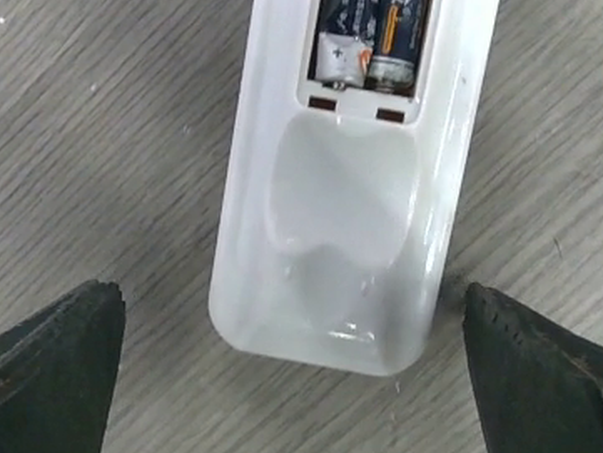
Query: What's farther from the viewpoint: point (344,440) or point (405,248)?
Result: I'd go with point (344,440).
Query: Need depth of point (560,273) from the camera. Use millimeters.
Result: I'd estimate 151 mm.
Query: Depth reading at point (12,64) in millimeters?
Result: It's roughly 151 mm from the lens.
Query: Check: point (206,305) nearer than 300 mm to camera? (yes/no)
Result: yes
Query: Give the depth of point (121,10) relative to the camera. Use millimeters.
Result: Depth: 147 mm.
